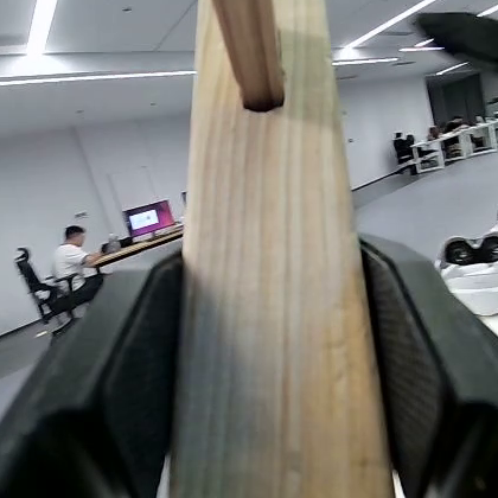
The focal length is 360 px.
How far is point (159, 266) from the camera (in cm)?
7.4
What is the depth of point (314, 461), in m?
0.065
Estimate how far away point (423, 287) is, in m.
0.064
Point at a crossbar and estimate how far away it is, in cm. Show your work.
Pixel: (243, 1)
Edge pixels: (218, 23), (272, 11)
Size in pixels = √((272 - 218)² + (23 - 11)²) = 55 px
Physical size ≈ 1.1 cm
Distance = focal length · physical size / size in pixels = 360 · 1.1 / 55 = 7.2 cm
